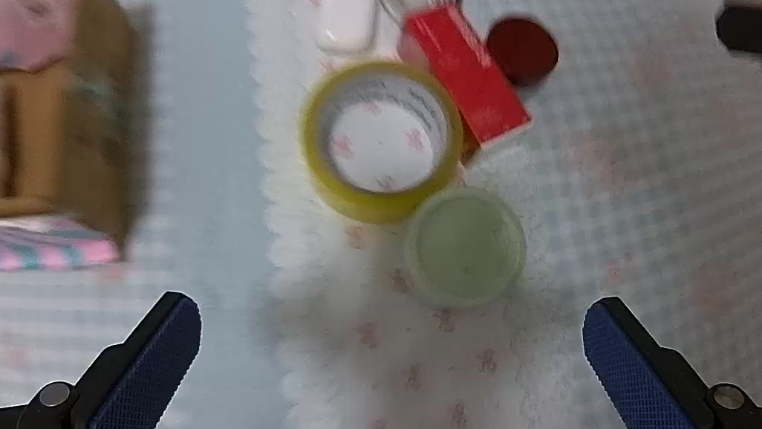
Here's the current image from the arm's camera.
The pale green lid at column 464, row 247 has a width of 7.3 cm.
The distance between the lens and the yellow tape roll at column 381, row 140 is 30.3 cm.
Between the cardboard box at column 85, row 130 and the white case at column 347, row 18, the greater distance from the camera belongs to the white case.
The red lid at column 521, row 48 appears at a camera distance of 29.9 cm.
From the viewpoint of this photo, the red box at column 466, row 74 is 28.5 cm away.
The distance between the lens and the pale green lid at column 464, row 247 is 25.3 cm.
